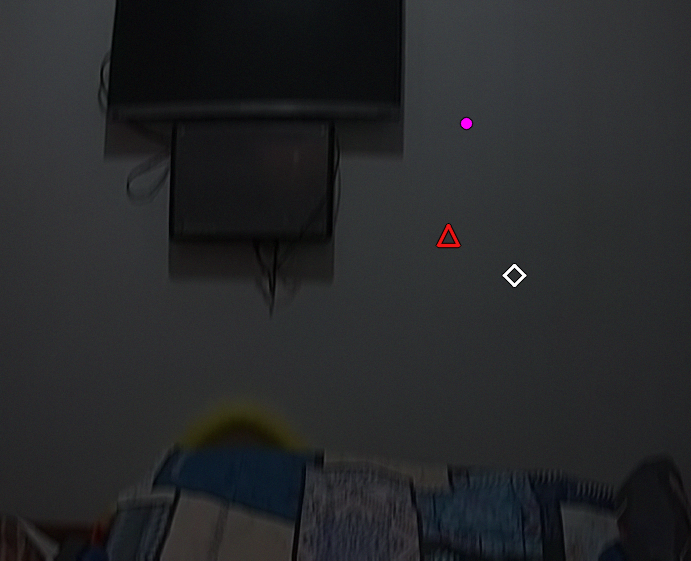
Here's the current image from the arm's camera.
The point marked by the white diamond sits 1.64 m from the camera.
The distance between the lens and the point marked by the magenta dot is 1.61 m.
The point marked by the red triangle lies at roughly 1.62 m from the camera.
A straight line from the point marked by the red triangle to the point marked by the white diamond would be 0.21 m long.
